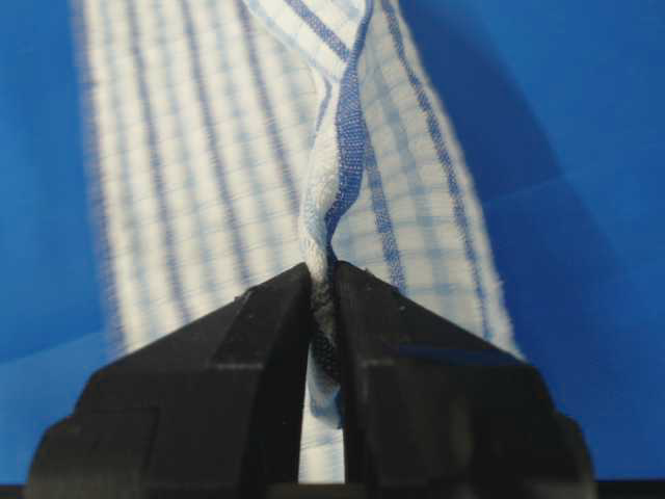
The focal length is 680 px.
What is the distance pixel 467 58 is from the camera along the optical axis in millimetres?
255

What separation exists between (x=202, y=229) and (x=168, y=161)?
35 mm

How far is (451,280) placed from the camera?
0.728ft

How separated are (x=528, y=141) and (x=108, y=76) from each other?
6.96 inches

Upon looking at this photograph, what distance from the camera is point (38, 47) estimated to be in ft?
1.033

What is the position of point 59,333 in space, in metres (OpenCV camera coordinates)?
(-0.100, 0.028, 0.253)

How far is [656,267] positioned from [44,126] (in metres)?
0.249

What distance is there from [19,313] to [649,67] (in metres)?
0.249

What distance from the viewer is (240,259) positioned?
24.1 centimetres

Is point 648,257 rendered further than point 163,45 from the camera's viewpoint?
No

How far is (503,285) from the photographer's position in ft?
0.714

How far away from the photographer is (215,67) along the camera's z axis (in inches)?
10.84

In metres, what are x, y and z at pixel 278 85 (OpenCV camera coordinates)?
(-0.019, -0.068, 0.264)

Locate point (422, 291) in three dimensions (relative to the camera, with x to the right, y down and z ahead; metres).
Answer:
(0.031, 0.011, 0.222)

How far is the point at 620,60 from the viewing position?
239 millimetres

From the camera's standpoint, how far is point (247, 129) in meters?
0.260

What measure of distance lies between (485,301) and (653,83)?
97mm

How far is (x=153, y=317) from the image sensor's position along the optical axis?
9.48 inches

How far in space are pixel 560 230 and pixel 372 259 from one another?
6.2cm
